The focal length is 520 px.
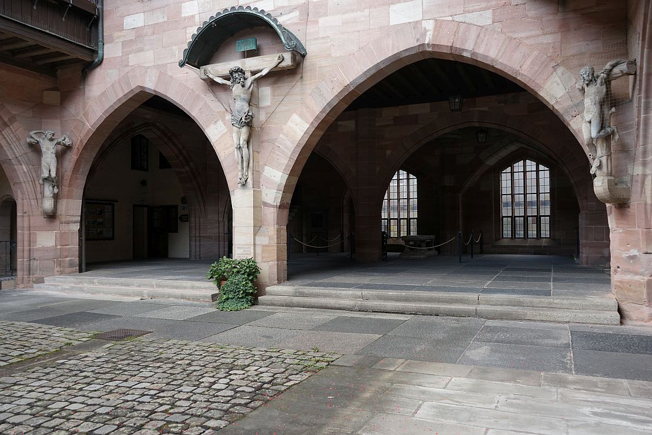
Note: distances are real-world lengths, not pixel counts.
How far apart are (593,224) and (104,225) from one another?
1325 cm

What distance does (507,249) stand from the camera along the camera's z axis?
59.1ft

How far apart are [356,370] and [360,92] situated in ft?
17.2

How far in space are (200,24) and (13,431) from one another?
7.64m

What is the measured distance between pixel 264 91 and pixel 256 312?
12.1ft

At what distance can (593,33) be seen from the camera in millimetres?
6727

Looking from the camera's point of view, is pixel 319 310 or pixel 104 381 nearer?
pixel 104 381

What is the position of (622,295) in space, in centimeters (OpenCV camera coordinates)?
(361, 96, 638)

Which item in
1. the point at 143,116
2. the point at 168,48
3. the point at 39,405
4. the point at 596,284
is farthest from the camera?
the point at 143,116

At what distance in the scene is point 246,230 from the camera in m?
8.55

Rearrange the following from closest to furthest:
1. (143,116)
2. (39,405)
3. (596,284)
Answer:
(39,405) < (596,284) < (143,116)

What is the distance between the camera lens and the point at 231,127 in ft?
28.9

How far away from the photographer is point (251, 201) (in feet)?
27.9

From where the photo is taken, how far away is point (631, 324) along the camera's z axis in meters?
6.08

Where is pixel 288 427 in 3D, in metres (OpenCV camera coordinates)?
(-0.23, 1.29, 3.23)

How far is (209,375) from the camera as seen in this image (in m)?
4.34

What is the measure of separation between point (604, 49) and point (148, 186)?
14.4m

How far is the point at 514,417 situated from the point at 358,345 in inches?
86.7

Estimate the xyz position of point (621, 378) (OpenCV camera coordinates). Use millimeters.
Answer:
(2285, 1246, 4043)

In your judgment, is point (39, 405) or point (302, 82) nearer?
point (39, 405)

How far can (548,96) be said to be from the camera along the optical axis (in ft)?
22.7

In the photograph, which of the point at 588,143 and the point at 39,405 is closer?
the point at 39,405

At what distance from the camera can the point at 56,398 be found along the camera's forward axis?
3871 millimetres
